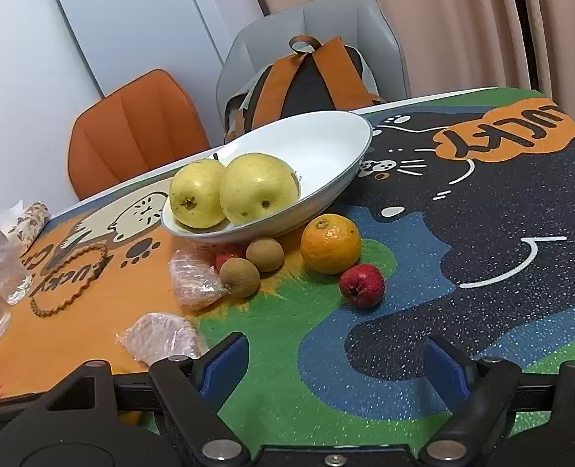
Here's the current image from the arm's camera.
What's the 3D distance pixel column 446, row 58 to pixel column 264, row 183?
53.6 inches.

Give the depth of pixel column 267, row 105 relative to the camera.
29.7 inches.

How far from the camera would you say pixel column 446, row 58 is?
50.5 inches.

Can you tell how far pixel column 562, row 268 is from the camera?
6.7 inches.

